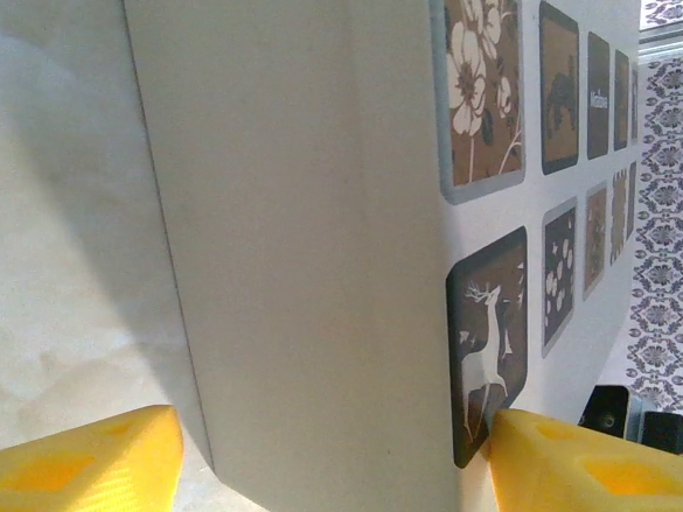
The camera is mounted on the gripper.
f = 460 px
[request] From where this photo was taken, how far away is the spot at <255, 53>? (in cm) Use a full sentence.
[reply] Measured from the camera, the spot at <255, 53> is 8.8 centimetres away.
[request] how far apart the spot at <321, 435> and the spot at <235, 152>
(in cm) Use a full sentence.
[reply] The distance from the spot at <321, 435> to the spot at <235, 152> is 6.5 centimetres.
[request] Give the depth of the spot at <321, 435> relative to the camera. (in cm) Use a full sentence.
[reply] The spot at <321, 435> appears at a camera distance of 10.2 centimetres.
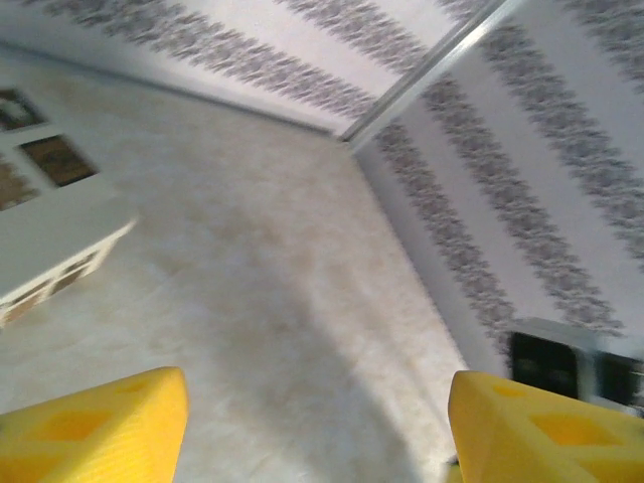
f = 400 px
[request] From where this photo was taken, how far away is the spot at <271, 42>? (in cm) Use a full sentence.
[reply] Measured from the camera, the spot at <271, 42> is 59.0 centimetres away.
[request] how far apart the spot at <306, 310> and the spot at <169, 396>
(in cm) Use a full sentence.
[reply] The distance from the spot at <306, 310> to the spot at <169, 396> is 42.7 centimetres.
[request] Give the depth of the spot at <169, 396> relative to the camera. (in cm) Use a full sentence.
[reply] The spot at <169, 396> appears at a camera distance of 8.4 centimetres.
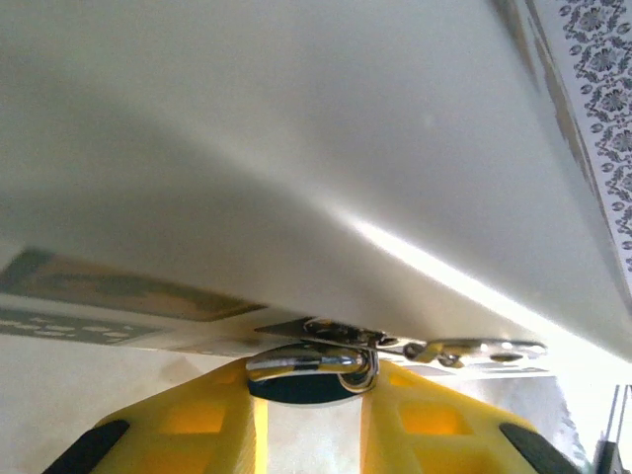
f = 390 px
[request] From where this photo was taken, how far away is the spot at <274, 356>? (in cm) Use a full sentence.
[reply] Measured from the camera, the spot at <274, 356> is 7.5 centimetres away.
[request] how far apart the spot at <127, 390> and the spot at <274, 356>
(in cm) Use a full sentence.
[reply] The distance from the spot at <127, 390> to the spot at <274, 356> is 5.8 centimetres.
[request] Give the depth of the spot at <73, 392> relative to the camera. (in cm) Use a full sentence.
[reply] The spot at <73, 392> appears at a camera distance of 9.9 centimetres.
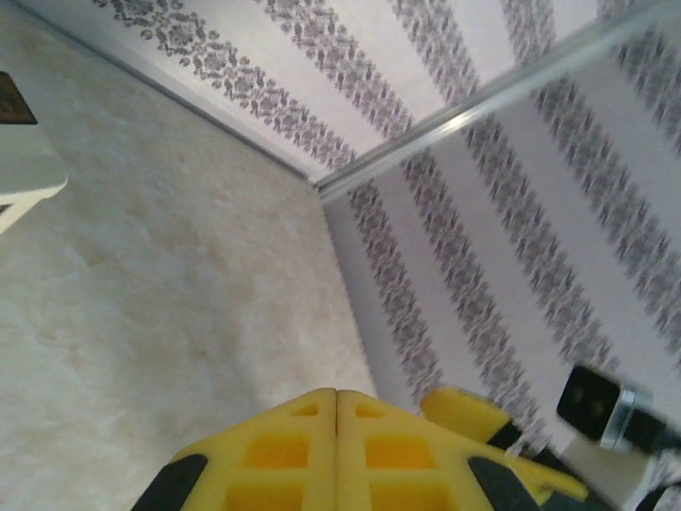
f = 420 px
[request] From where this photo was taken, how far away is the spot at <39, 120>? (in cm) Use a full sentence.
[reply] Measured from the camera, the spot at <39, 120> is 38.7 centimetres away.
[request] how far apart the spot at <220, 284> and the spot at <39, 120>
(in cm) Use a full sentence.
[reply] The distance from the spot at <220, 284> to the spot at <39, 120> is 24.5 centimetres.
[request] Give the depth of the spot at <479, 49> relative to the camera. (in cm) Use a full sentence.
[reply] The spot at <479, 49> appears at a camera distance of 69.4 centimetres.
